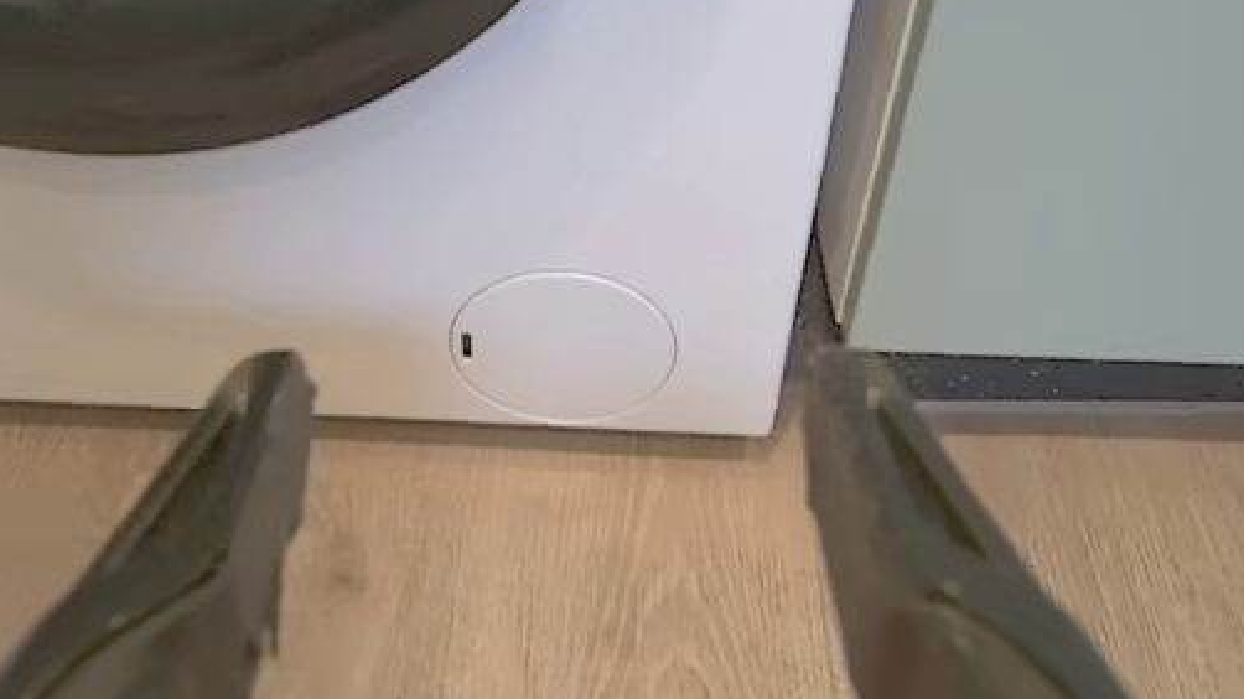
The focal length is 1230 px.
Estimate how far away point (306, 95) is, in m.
0.465
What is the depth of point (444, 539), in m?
0.630
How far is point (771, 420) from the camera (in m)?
0.645
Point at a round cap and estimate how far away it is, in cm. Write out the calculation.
Location: (566, 345)
Opposite edges: (454, 349), (675, 349)
Size in the image = 675 - 454 = 221 px
Real size ≈ 11.0 cm
Depth = focal length · real size / size in the image = 1230 · 11.0 / 221 = 61.2 cm
